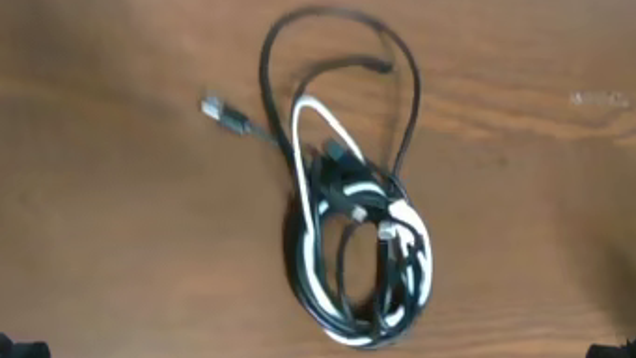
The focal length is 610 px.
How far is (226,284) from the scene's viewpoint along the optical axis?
14.09 inches

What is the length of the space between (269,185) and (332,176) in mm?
42

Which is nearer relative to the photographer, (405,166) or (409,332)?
(409,332)

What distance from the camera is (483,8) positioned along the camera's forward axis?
0.54m

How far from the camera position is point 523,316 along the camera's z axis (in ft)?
1.50

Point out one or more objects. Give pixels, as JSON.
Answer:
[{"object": "cables", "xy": [362, 258]}]

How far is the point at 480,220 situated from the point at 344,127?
0.13 meters

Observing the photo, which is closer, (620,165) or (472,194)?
(472,194)

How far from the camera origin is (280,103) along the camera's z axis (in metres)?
0.41

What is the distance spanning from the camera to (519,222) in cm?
48.3

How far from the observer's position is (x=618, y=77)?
0.61 metres

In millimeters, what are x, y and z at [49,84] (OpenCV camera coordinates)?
(-152, -54, 342)

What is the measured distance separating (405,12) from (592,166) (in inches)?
8.82

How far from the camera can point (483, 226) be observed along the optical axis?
464 mm

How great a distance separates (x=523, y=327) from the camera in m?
0.45

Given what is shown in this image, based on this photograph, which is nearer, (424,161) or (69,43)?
(69,43)

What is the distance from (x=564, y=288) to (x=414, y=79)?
0.21 metres

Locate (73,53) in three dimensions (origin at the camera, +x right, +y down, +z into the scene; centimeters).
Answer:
(-14.3, -7.4, 35.3)
